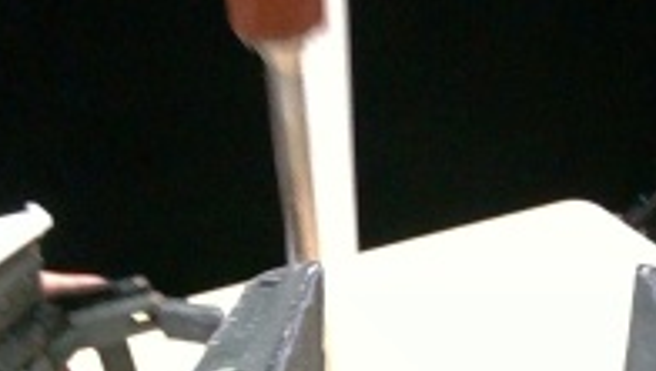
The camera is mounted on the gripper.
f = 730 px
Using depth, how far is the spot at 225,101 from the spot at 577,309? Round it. approximately 68 cm
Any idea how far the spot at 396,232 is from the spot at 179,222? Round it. approximately 36 cm
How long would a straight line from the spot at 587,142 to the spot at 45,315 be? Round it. approximately 114 cm
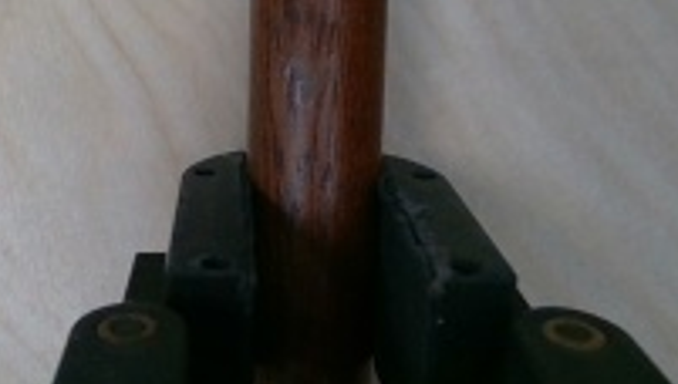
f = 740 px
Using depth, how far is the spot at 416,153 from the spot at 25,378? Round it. approximately 7 cm
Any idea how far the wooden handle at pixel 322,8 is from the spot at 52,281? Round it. approximately 6 cm
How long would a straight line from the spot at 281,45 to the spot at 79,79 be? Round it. approximately 4 cm
